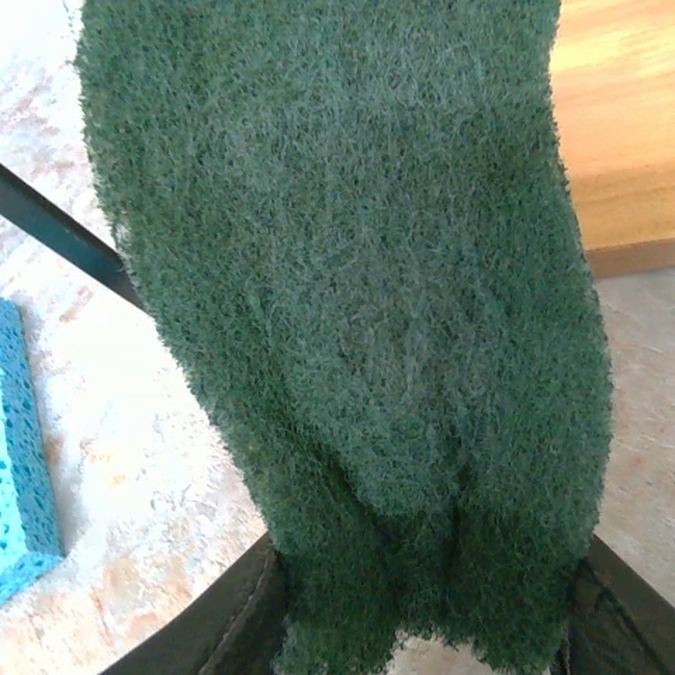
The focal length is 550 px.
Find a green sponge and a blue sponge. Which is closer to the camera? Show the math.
Green sponge: at (332, 189), depth ≈ 7.2 cm
Blue sponge: at (10, 528), depth ≈ 15.1 cm
Compare the depths: 7.2 < 15.1
Closer to the camera: green sponge
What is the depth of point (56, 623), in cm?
14.8
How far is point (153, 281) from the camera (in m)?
0.073
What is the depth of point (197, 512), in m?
0.150
